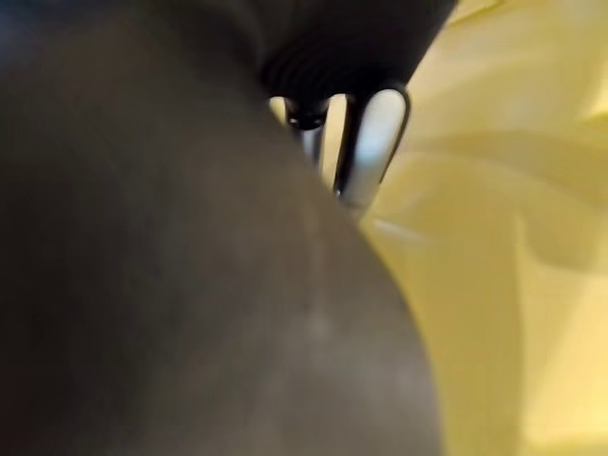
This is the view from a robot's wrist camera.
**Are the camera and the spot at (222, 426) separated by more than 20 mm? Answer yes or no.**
Yes.

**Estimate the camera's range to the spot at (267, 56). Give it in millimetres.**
Somewhere near 61 mm.

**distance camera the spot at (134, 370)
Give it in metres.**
0.043 m.

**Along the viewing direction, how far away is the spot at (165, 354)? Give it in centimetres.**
4.5 cm or so.

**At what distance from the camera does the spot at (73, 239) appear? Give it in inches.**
About 1.7 in from the camera.

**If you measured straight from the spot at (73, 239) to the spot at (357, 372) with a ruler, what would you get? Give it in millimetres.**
Around 56 mm.

